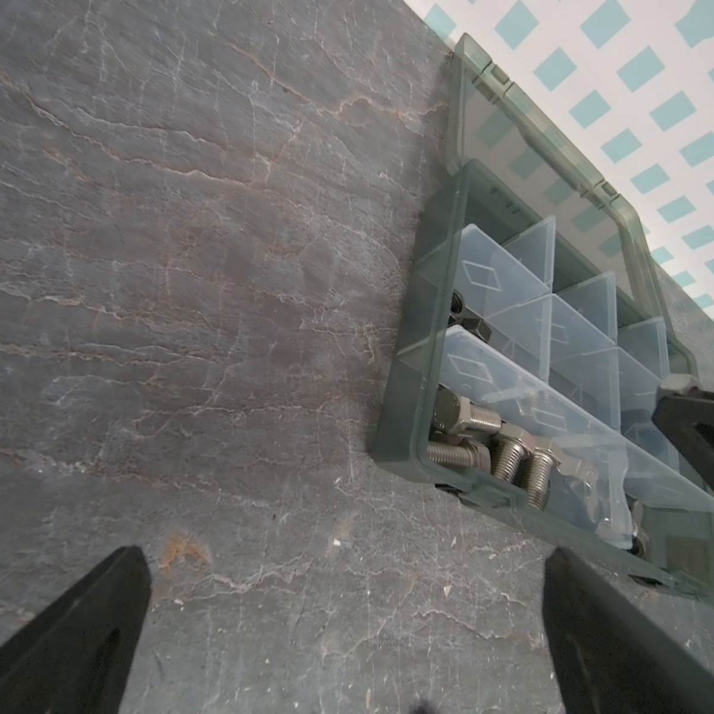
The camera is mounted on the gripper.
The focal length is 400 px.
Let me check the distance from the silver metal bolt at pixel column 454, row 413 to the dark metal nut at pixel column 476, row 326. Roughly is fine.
around 6 cm
